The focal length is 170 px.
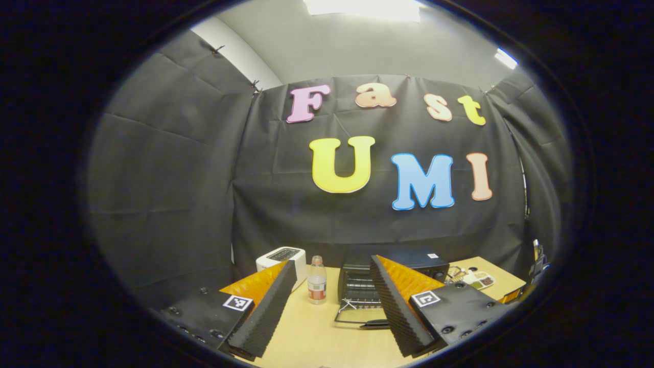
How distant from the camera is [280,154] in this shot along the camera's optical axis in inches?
36.31

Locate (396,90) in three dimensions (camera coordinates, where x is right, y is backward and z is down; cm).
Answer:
(46.1, -84.5, -74.0)

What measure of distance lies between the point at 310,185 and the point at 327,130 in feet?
1.254

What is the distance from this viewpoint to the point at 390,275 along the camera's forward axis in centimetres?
10.1

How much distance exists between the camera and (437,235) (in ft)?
2.217

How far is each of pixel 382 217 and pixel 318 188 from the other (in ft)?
1.192

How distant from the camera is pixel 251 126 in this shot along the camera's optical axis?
99.0 cm

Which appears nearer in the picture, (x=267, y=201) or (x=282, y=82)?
(x=267, y=201)

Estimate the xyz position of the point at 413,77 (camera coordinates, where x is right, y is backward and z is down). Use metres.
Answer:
(0.621, -0.803, -0.906)

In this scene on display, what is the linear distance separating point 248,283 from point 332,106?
1.084 metres

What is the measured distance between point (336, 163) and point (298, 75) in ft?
6.638

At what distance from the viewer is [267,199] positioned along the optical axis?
88.1 centimetres

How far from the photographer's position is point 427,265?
1.220 ft

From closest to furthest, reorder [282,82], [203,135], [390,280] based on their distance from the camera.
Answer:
[390,280] → [203,135] → [282,82]

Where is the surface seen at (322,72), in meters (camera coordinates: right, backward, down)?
(-0.075, -1.736, -1.821)

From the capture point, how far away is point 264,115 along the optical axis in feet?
3.345

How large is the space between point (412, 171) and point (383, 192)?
0.647ft

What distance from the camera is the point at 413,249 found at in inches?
20.92

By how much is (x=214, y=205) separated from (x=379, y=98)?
122.4 centimetres

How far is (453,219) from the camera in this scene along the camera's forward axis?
66.2 centimetres

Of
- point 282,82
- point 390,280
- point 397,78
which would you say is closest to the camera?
point 390,280

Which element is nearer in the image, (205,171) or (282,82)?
(205,171)

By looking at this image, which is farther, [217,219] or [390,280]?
[217,219]
